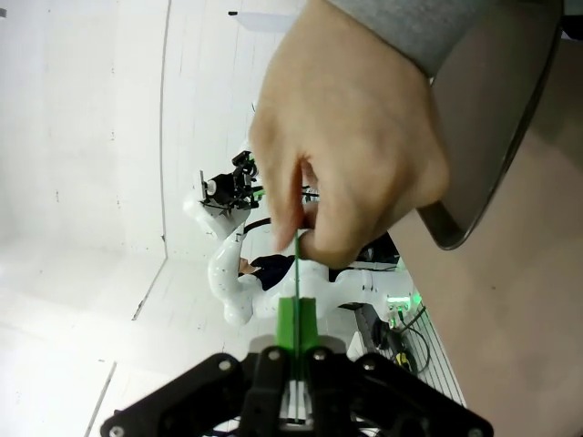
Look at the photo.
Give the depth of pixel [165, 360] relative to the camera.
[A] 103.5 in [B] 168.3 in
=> A
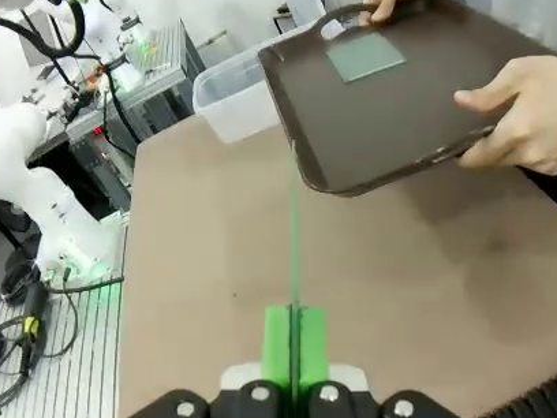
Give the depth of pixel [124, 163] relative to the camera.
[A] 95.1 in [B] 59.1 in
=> A
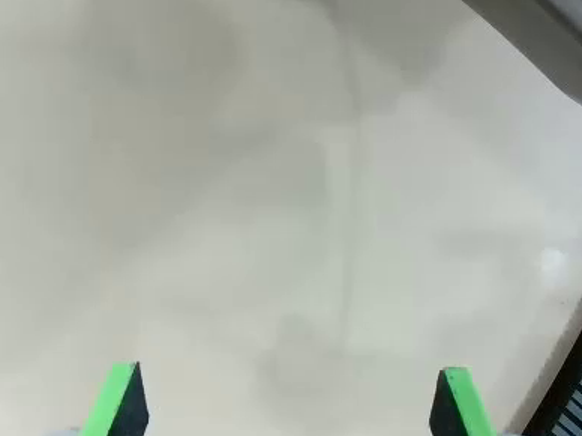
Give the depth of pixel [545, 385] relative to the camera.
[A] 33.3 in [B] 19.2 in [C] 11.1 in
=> C
